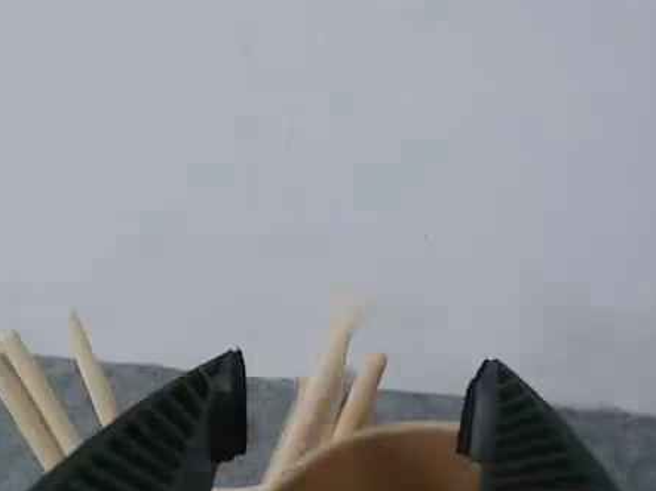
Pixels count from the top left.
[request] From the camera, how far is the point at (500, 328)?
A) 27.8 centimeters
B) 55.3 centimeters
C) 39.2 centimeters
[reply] C
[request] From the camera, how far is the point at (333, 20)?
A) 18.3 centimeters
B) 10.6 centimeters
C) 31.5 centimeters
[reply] C
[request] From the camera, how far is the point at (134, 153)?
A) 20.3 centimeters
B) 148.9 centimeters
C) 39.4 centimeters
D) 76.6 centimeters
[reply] C
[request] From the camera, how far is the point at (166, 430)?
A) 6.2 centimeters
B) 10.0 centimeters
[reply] B
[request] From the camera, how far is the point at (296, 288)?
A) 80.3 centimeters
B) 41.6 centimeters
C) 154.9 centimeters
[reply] B
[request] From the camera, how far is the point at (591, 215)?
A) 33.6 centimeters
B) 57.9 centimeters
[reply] A
